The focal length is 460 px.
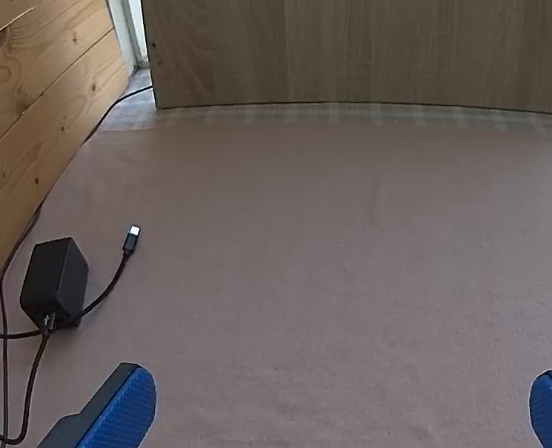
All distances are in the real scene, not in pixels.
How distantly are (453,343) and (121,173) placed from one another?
368 mm

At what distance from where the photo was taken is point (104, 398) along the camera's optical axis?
0.092m

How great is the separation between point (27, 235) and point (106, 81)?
25.5 cm

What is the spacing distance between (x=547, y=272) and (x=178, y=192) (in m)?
0.340

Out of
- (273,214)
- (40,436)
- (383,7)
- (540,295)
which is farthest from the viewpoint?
(383,7)

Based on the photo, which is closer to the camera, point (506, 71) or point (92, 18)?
point (506, 71)

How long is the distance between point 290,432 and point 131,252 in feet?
0.692

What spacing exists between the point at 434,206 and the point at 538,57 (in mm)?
248

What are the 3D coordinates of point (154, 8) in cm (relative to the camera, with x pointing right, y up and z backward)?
(-15.2, 25.5, -49.0)

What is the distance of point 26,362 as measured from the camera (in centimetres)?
31.8

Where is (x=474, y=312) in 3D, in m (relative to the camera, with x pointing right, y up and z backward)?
(0.142, -0.064, -0.302)

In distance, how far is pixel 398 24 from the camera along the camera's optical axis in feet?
1.497

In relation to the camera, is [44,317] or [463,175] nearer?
[44,317]

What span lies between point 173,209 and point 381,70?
0.277 metres

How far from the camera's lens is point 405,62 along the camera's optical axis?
479 mm

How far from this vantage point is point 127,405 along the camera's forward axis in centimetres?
9.7

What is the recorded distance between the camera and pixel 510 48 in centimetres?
44.2

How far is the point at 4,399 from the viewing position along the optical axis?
29.3 centimetres

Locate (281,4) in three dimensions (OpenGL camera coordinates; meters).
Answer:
(0.000, 0.244, -0.467)

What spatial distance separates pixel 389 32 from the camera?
1.520 ft

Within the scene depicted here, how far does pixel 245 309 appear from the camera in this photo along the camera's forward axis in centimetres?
33.3

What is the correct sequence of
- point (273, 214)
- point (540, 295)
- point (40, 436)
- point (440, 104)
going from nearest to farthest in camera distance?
point (40, 436)
point (540, 295)
point (273, 214)
point (440, 104)
